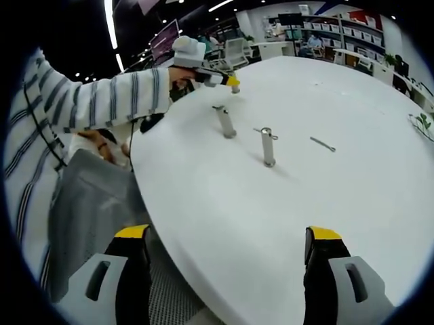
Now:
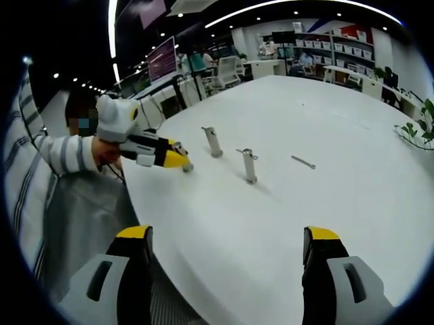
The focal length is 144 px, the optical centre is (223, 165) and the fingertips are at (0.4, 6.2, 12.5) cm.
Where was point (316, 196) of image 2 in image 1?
[337, 182]
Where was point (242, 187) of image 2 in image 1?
[258, 170]
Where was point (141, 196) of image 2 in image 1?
[150, 183]
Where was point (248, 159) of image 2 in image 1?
[267, 139]
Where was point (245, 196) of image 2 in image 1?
[262, 179]
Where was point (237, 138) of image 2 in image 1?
[250, 118]
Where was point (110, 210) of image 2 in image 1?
[121, 198]
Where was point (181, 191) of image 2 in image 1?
[192, 175]
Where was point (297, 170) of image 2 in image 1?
[316, 152]
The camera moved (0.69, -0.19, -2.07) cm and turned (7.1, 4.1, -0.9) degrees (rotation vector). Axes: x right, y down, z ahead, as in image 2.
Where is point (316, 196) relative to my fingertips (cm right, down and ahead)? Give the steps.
Same point in image 1: (337, 182)
Lens distortion: too large to triangulate
Estimated depth ≈ 18.5 cm
Right of the camera ≈ 14.2 cm
Down from the camera ≈ 4.7 cm
From the fingertips = (right, down, depth) - fingertips = (14.2, 4.7, 18.5) - (0.4, 6.2, 12.5) = (13.8, -1.5, 6.0) cm
Is that point where the fingertips would close? no
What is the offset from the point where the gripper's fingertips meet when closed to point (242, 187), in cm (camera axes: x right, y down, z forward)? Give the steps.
Same point in image 1: (258, 170)
Lens distortion: small
Without the rotation = (258, 170) rotated by (-7.1, -4.1, 0.9) degrees = (247, 188)
Disparity in x = 247 - 242 = 5 px, too small to triangulate
Estimated depth ≈ 23.6 cm
Right of the camera = (x - centre x) · depth / focal length = (242 - 223) · 23.6 / 144 = 3.1 cm
Down from the camera = (y - centre y) · depth / focal length = (187 - 165) · 23.6 / 144 = 3.6 cm
From the fingertips = (right, down, depth) - fingertips = (3.1, 3.6, 23.6) - (0.4, 6.2, 12.5) = (2.7, -2.6, 11.1) cm
Is that point where the fingertips would close? no
